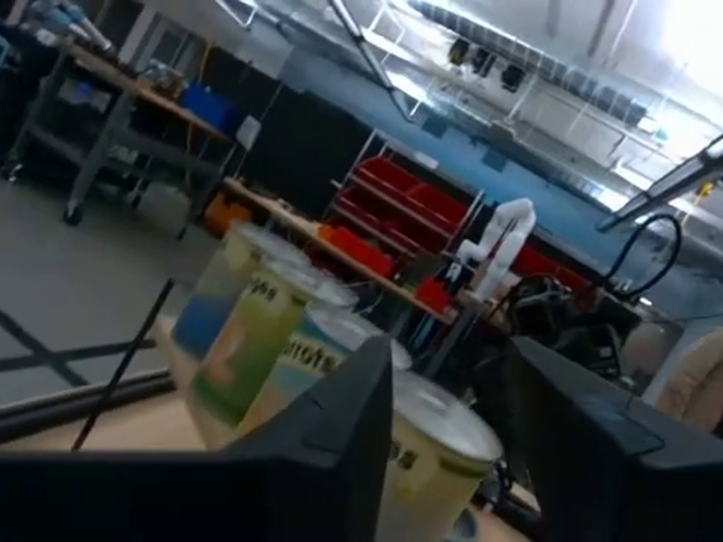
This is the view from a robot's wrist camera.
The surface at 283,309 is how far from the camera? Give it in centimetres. 30.6
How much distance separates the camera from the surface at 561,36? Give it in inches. 128.5
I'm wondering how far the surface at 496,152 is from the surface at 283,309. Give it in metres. 4.176
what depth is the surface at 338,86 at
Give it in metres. 4.693
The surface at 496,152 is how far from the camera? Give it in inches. 163.7
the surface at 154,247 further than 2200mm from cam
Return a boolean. true
